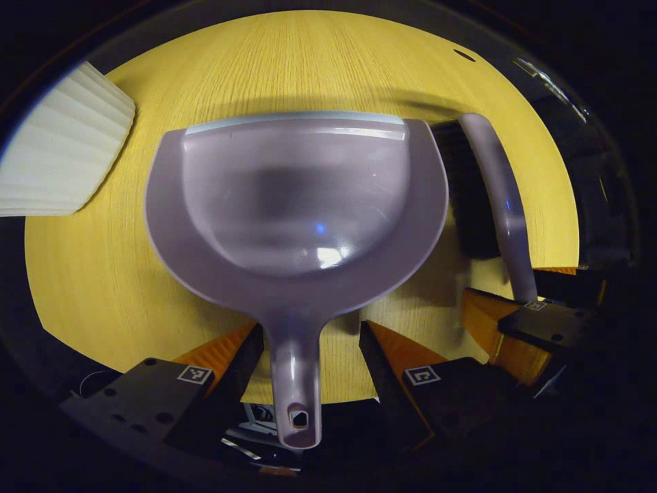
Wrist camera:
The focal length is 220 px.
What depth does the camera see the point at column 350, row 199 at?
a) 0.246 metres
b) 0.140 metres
b)
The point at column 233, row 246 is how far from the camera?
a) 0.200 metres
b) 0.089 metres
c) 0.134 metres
c)
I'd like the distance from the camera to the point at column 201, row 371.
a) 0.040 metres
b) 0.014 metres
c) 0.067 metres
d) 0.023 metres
c)
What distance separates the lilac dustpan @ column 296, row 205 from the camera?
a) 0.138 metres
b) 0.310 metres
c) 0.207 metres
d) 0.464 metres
a)
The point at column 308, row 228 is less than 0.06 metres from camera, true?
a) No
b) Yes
a)
